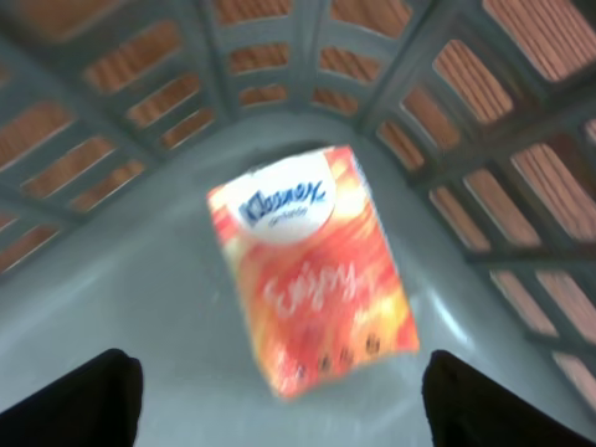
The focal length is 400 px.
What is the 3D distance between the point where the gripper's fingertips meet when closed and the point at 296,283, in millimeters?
41

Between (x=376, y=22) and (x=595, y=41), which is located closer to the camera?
(x=595, y=41)

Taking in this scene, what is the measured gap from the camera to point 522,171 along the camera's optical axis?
100mm

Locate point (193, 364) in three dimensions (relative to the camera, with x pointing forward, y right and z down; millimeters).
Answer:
(149, -39, 53)

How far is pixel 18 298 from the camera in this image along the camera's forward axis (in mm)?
145

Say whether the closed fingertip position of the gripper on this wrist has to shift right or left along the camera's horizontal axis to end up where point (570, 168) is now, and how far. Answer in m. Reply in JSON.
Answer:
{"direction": "right", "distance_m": 0.063}

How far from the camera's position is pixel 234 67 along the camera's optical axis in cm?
11.2

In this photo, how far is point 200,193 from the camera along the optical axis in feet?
0.494

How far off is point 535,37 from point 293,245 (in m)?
0.085

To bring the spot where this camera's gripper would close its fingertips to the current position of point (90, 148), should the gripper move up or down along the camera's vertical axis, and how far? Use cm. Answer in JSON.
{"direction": "up", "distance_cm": 5.5}

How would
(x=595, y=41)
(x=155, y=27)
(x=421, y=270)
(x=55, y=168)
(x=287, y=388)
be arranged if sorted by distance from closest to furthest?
(x=595, y=41) < (x=155, y=27) < (x=55, y=168) < (x=287, y=388) < (x=421, y=270)

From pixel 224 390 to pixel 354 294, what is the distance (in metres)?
0.062

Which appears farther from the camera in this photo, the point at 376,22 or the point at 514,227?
the point at 514,227

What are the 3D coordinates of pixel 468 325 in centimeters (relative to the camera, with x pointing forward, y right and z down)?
(15.7, 6.5, 3.9)

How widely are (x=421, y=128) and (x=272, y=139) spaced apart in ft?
0.168

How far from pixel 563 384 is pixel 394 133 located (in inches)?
4.21

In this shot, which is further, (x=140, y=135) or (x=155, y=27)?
(x=140, y=135)

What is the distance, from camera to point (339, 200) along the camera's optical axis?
138 millimetres

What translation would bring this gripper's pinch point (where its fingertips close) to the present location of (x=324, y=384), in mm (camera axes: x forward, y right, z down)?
(59, 15, 27)

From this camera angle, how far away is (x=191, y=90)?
0.374 ft

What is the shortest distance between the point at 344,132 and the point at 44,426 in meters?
0.121

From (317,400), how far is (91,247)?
10.3cm

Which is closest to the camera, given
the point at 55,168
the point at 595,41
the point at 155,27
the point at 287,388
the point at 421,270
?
the point at 595,41

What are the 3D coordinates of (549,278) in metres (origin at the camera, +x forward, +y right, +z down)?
(0.118, 0.072, 0.016)

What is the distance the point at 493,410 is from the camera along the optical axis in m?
0.067

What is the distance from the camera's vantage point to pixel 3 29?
6.6 cm

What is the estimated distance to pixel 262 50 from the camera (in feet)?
0.359
